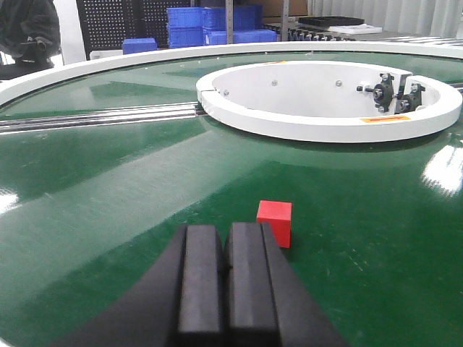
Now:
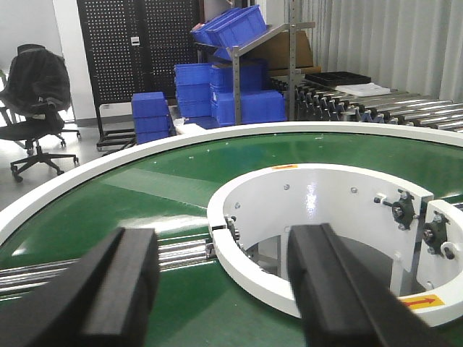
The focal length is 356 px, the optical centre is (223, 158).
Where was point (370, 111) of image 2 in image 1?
hidden
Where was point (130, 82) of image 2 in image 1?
[121, 28]
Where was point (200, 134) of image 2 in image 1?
[191, 49]
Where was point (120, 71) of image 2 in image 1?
[111, 16]
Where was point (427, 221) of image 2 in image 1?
[404, 93]
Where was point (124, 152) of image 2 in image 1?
[116, 57]
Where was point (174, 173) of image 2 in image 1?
[165, 73]
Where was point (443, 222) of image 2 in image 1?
[419, 90]
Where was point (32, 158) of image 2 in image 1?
hidden
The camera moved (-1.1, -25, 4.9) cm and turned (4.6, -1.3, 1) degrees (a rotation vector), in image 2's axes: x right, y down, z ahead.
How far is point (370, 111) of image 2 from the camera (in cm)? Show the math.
Match in image 1: hidden, so can't triangulate
Estimated depth ≈ 212.8 cm
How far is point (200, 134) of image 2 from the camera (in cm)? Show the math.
Match in image 1: (191, 49)
Lens distortion: small
Without the rotation = (191, 49) rotated by (-4.6, 1.3, -1) degrees = (198, 80)
Disparity in y = 80 - 134 = -54 px
Pixels from centre = 80 - 158 = -78 px
Depth = (focal length * move down - pixels from centre * move ahead) / disparity = (356 * (-25) - (-78) * 4.9) / (-54) = (-8900 - (-382.2)) / (-54) = -8517.8 / (-54) = 157.7 cm
